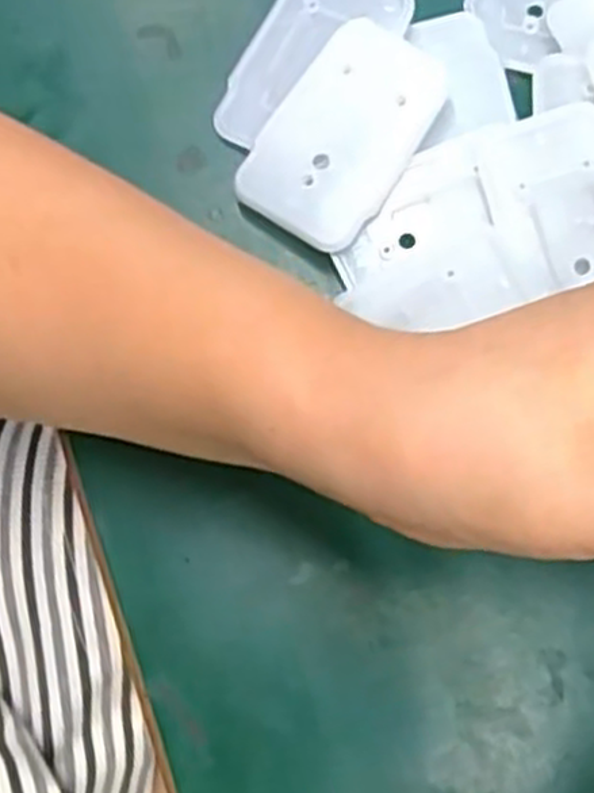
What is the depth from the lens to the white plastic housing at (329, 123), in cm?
29.3
